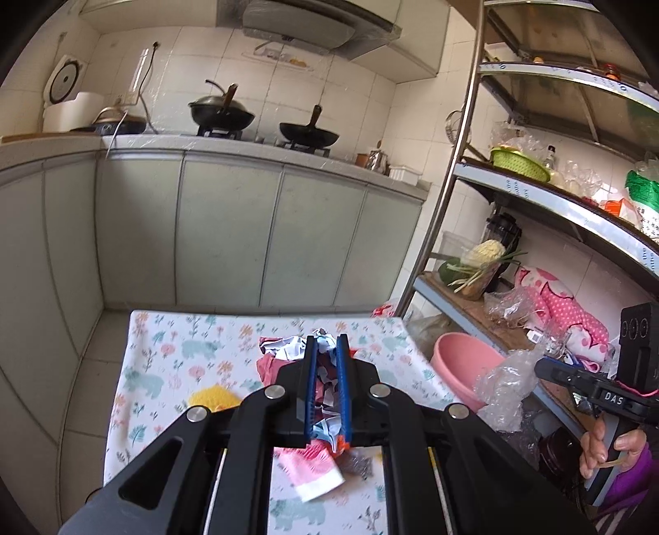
The distance from the camera to the point at [315, 185] minus the distance to the point at [496, 260] comes out to 35.4 centimeters.
The camera sees the point at [416, 239] at a depth of 132.4 centimeters.
Relative to the camera, the point at [373, 159] is deeper than the point at [146, 190] by 59.9 centimeters.
Between the point at [373, 159] and the point at [146, 190], the distance is 116.2 centimeters.
From the lens, the point at [256, 386] is about 30.8 centimeters away.
The camera is separated from the point at [415, 290] by 80.2 centimeters.
